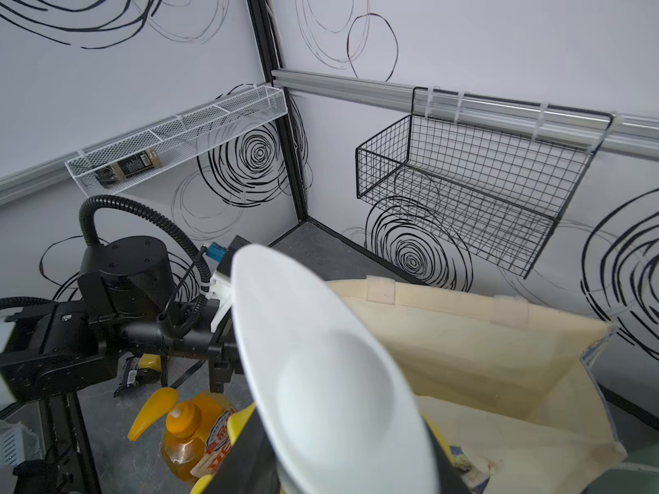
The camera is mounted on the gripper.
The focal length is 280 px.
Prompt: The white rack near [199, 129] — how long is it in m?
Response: 0.443

